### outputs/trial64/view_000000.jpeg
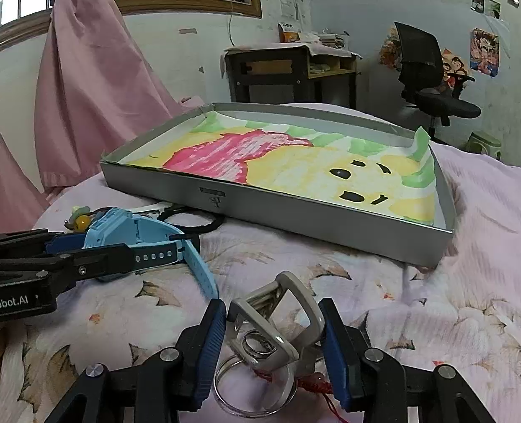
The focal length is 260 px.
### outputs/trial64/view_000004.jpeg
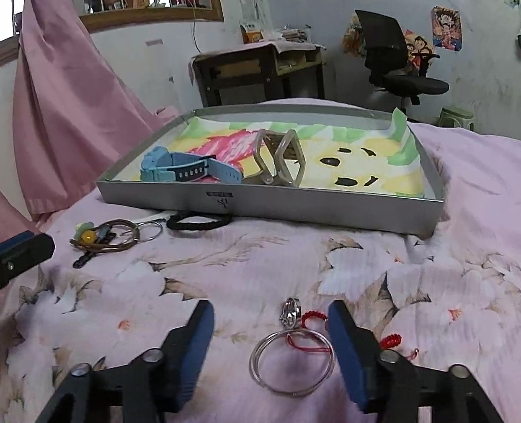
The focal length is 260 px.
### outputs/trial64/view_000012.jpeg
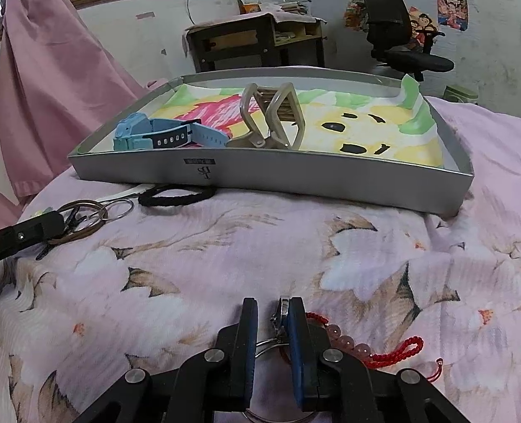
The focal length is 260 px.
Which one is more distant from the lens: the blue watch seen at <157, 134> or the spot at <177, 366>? the blue watch seen at <157, 134>
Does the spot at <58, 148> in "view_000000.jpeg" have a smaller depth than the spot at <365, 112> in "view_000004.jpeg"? no
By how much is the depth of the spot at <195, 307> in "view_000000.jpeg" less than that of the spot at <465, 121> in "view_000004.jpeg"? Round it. 120 cm
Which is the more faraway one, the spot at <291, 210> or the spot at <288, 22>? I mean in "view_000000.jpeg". the spot at <288, 22>
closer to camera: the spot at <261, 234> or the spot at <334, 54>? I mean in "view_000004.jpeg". the spot at <261, 234>
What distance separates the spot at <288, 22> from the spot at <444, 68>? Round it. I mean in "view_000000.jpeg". 118 cm
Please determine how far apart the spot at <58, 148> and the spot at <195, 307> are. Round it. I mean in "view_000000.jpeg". 64 cm
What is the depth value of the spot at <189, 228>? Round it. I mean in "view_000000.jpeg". 19 cm
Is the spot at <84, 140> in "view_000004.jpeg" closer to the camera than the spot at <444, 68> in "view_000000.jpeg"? yes
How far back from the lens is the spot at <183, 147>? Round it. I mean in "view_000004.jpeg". 37 cm
